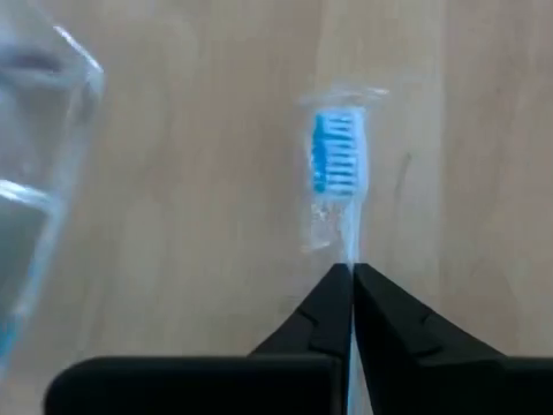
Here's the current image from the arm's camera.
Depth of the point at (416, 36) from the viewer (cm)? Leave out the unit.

13

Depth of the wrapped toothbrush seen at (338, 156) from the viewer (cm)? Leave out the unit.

12

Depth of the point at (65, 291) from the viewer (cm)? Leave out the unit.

13

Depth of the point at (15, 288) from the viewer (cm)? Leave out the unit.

14

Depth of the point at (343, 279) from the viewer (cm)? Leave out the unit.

9

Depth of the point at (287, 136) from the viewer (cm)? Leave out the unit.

13

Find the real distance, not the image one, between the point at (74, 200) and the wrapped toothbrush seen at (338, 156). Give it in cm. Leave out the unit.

9

